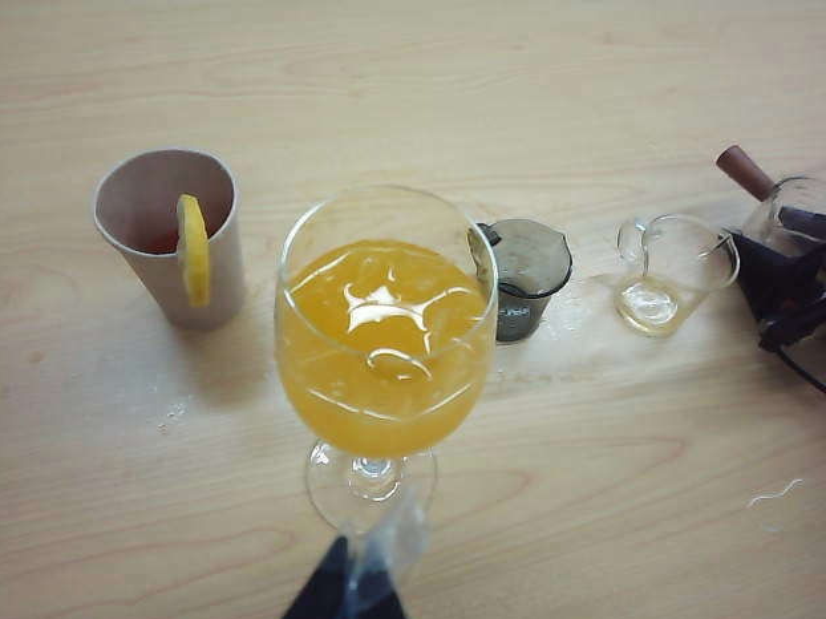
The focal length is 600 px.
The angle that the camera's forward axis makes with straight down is 32°.
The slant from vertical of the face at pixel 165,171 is 10°.
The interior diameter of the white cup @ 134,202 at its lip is 69 millimeters.
